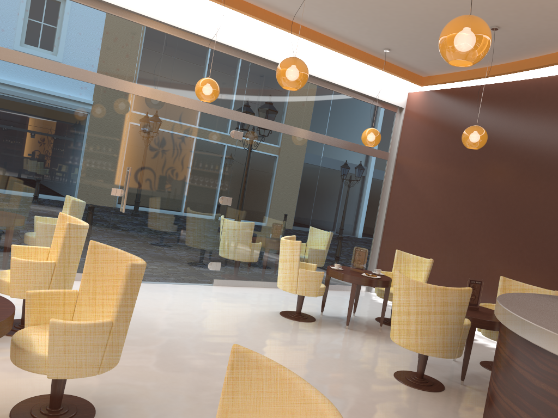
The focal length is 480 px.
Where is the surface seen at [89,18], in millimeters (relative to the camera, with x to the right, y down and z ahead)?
(-2321, -2327, 5905)

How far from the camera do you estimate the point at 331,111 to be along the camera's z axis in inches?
321

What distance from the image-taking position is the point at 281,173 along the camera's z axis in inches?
305

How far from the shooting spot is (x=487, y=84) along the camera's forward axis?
24.9ft

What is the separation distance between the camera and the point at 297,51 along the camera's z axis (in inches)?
296

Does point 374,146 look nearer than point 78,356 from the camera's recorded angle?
No

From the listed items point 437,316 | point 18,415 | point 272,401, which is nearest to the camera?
point 272,401

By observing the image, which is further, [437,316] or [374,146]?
[374,146]

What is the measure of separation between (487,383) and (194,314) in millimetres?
3226

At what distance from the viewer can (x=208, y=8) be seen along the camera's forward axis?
662 cm

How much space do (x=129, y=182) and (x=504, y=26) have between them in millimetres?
5075

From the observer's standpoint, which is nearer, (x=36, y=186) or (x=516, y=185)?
(x=36, y=186)

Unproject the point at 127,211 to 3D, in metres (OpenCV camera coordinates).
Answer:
(-2.03, 0.03, 6.45)

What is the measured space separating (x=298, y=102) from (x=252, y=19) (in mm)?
1541

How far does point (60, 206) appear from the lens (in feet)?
19.6

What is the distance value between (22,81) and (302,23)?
12.3 feet

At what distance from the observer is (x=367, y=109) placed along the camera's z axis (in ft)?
28.1

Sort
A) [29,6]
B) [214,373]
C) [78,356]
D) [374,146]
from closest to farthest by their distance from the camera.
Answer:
1. [78,356]
2. [214,373]
3. [29,6]
4. [374,146]

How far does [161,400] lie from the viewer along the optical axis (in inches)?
131

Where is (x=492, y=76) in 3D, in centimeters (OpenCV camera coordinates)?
(325, -202, 735)

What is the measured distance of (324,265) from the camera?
8474 millimetres

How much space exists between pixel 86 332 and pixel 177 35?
16.2ft

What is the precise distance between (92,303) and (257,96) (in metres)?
4.80
